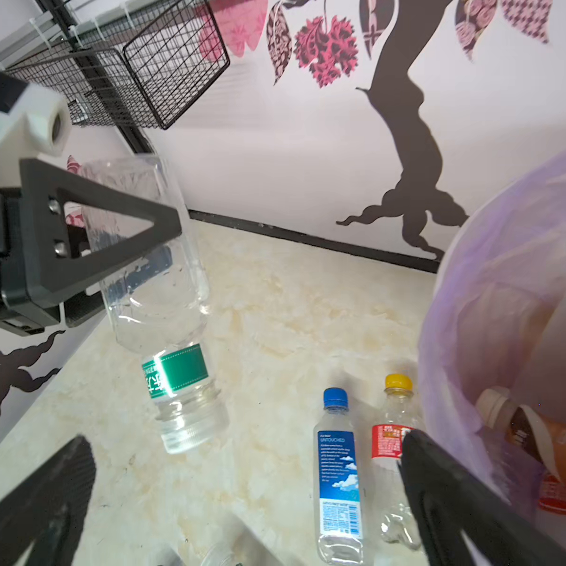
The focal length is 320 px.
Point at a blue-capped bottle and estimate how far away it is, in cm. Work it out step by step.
Position in the image: (339, 515)
Edge pixels: (314, 477), (359, 475)
Apparent size = sqrt((359 - 314)^2 + (477 - 475)^2) = 45 px
Actual size ≈ 4.6 cm
Depth = focal length * actual size / apparent size = 320 * 4.6 / 45 = 32.7 cm
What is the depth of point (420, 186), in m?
0.47
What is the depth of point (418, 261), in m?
0.54
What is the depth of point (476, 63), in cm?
33.6
